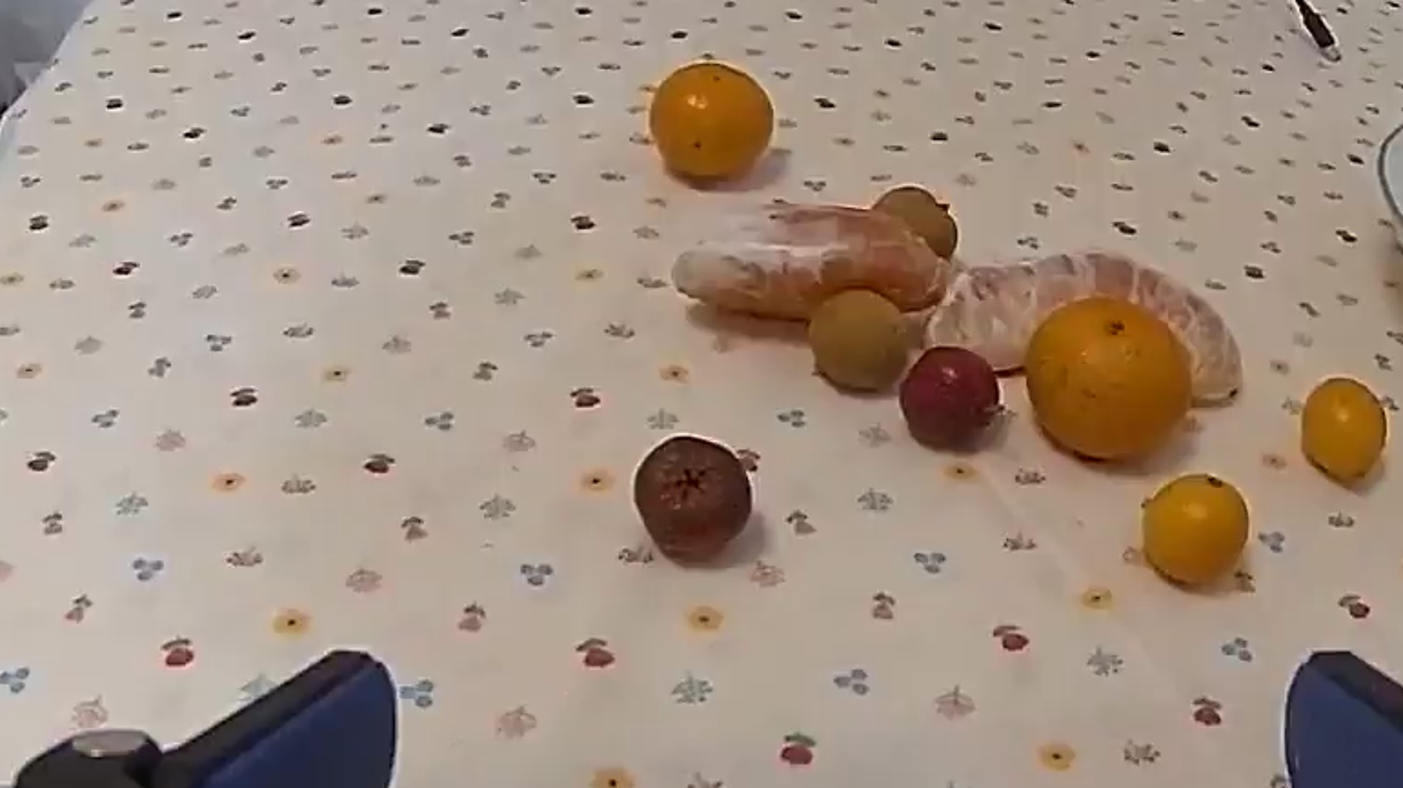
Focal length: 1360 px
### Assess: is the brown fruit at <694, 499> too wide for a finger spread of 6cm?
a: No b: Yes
a

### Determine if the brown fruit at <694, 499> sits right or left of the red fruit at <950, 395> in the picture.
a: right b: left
b

